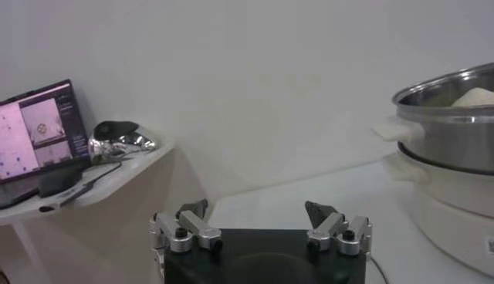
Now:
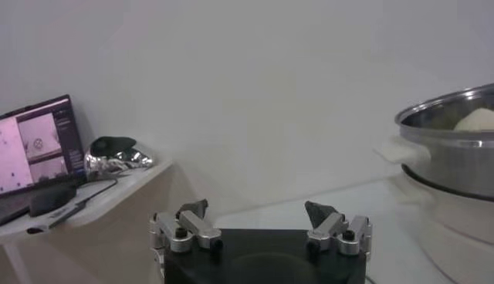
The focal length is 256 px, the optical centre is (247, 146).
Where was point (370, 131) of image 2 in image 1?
[369, 113]
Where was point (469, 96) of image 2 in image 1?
[465, 77]
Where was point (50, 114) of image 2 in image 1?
[52, 99]
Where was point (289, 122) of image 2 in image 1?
[289, 104]
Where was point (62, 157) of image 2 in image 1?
[66, 142]
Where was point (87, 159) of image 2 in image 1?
[91, 143]
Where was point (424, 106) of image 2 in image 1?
[421, 86]
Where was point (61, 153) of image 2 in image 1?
[65, 138]
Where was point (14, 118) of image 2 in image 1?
[16, 103]
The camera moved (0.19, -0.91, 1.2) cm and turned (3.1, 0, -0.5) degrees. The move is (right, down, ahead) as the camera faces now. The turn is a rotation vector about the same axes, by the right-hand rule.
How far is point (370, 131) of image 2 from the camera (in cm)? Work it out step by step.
Match in image 1: (369, 113)
Lens distortion: small
Corrected for the turn = (369, 113) rotated by (-3.1, 0, 0.5) degrees = (369, 128)
Shift in y = 128 − 131 = -3 px, too small to triangulate
Estimated depth ≈ 64.4 cm
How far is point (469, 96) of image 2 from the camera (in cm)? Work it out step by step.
Match in image 1: (465, 77)
Lens distortion: small
Corrected for the turn = (465, 77) rotated by (-3.1, 0, 0.5) degrees = (463, 94)
Shift in x = 463 − 469 = -6 px, too small to triangulate
Estimated depth ≈ 41.9 cm
